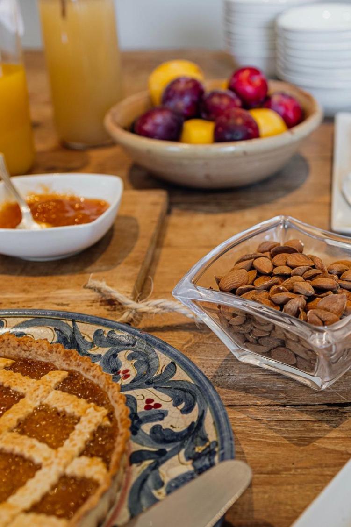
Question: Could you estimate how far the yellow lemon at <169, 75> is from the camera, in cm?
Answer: It's about 116 cm away.

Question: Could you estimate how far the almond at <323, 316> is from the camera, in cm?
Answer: It's about 71 cm away.

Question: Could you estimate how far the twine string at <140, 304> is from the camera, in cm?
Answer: It's about 84 cm away.

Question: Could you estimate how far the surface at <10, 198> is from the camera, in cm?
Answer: It's about 97 cm away.

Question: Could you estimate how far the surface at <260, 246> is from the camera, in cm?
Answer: It's about 81 cm away.

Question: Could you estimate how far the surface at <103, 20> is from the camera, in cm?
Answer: It's about 117 cm away.

